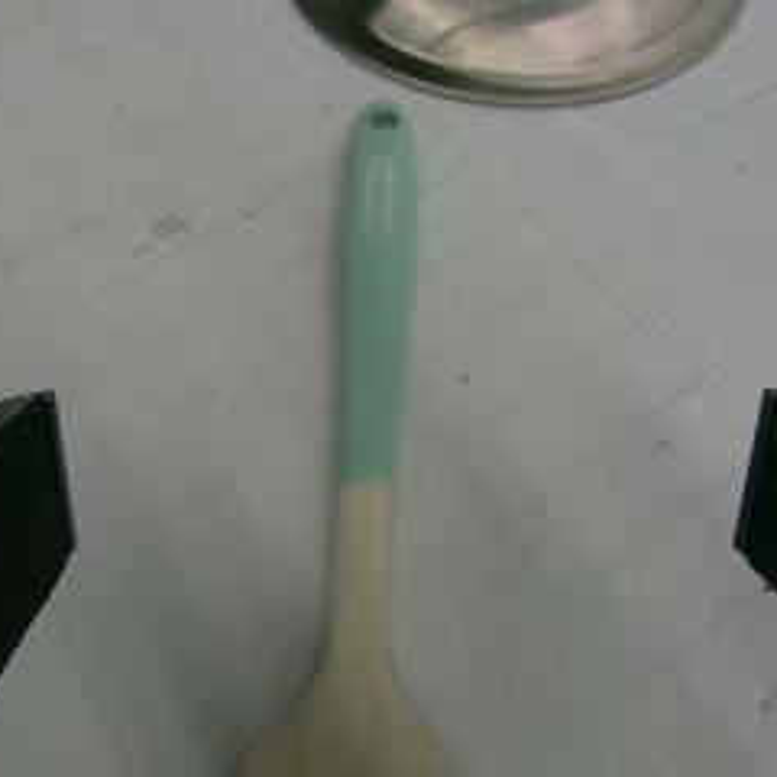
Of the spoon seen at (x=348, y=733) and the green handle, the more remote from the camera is the green handle.
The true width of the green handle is 1.6 cm.
